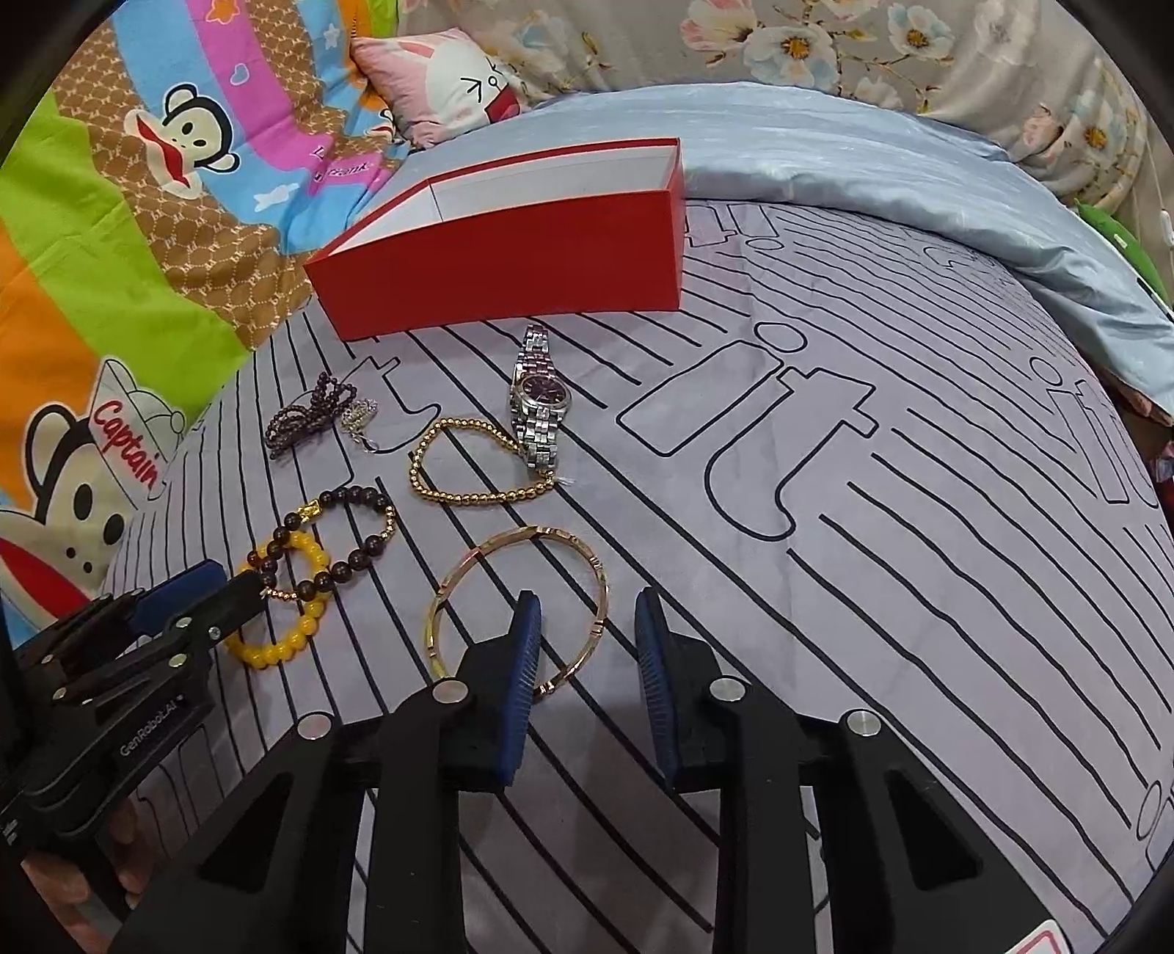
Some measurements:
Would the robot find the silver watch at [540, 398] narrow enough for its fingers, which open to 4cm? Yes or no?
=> Yes.
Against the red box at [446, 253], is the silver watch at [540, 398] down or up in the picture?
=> Down.
